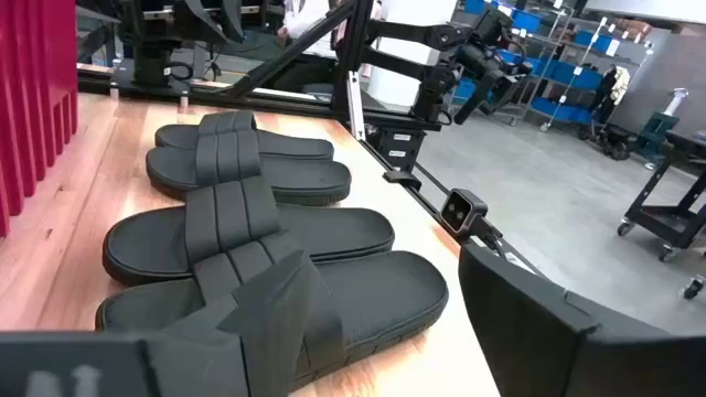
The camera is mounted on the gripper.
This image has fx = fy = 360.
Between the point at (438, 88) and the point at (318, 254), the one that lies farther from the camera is the point at (438, 88).
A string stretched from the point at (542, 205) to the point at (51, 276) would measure 337.8cm.
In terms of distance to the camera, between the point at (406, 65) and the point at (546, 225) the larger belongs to the point at (546, 225).
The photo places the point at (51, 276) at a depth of 26.4cm.
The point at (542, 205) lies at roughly 309.2cm from the camera.
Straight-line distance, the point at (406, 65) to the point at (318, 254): 72.2cm.
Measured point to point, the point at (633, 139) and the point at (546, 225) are 358.2cm apart.
